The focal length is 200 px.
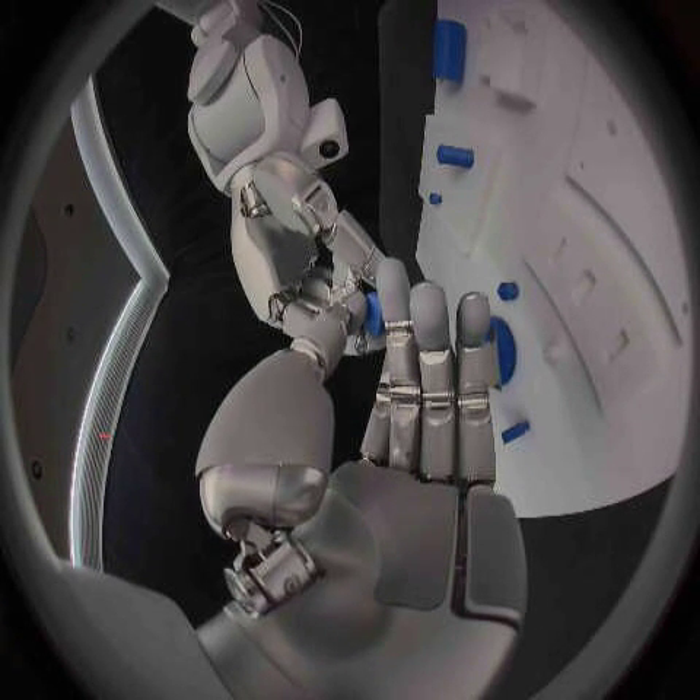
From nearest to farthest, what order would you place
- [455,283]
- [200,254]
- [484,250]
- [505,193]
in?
[505,193], [484,250], [455,283], [200,254]

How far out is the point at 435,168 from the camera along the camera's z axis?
0.194 m

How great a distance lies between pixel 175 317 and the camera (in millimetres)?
1024

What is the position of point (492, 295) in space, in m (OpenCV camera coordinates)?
(0.139, -0.045, 0.168)

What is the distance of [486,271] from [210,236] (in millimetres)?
1742

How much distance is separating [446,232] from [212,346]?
108.6 cm

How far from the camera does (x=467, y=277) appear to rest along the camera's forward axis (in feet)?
0.667

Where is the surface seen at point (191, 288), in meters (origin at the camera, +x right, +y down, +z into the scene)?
(-1.191, -0.376, 1.155)

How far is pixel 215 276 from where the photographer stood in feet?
3.862

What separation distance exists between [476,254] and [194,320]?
4.504 feet

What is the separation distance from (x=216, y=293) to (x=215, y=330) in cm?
27.8

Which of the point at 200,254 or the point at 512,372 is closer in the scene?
the point at 512,372

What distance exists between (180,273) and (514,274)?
2069 mm

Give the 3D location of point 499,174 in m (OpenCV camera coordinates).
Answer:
(0.122, -0.119, 0.113)

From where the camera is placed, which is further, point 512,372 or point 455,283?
point 455,283

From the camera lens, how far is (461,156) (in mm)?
129

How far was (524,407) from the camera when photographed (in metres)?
0.140

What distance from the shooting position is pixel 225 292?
3.533ft

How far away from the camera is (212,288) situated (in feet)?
3.673

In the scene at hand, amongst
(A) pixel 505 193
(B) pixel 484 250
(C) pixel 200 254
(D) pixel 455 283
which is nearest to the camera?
(A) pixel 505 193

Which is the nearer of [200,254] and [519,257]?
[519,257]

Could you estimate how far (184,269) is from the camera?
4.247ft

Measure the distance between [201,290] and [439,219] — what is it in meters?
1.476
